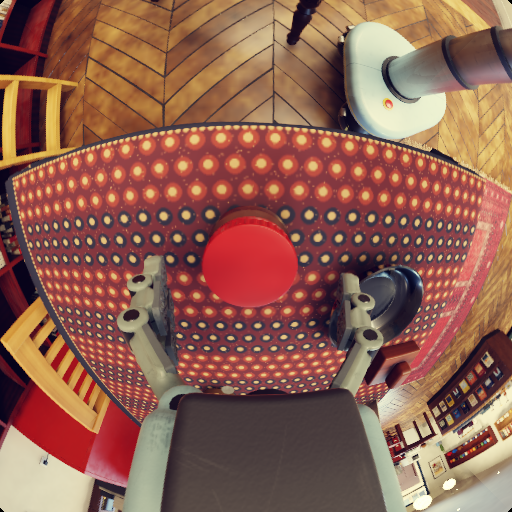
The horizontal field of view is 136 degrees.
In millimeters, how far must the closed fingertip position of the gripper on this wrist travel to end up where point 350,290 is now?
63

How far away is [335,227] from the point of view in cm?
21.5

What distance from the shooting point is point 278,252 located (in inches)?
6.40

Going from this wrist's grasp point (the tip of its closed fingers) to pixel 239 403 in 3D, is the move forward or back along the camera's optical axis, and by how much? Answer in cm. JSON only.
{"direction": "back", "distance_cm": 11.5}

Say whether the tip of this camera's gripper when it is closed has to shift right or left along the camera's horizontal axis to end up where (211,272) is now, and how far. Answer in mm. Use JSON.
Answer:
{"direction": "left", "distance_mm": 34}

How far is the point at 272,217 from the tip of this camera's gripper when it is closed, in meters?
0.067

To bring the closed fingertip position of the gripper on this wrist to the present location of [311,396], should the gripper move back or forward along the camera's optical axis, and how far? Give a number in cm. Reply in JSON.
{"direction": "back", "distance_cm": 11.4}

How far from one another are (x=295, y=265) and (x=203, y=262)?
7.2cm

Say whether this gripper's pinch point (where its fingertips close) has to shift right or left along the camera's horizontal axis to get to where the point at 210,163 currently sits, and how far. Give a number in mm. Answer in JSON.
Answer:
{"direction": "left", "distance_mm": 41}

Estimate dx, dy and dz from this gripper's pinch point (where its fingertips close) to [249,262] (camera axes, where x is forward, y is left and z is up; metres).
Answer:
(0.021, 0.004, 0.014)

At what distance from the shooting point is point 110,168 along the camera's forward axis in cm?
17.6

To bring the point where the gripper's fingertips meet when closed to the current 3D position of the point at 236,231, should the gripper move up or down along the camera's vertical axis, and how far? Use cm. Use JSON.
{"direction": "up", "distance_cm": 3.7}

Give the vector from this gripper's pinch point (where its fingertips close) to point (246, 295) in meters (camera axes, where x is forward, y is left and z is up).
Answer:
(0.035, 0.007, -0.014)

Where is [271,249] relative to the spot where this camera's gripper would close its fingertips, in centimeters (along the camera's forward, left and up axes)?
(1.7, -1.3, 2.4)

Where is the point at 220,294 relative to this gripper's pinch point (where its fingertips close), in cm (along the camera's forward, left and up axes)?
(3.3, 2.9, -1.3)

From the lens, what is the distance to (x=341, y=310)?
0.115 m

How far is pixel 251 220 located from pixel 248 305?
73 mm

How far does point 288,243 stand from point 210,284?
0.071 meters

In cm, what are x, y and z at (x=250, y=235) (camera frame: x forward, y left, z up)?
(15.6, 0.4, 1.5)

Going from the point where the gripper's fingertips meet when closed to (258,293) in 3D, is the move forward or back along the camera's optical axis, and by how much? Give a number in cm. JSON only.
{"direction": "forward", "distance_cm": 3.4}
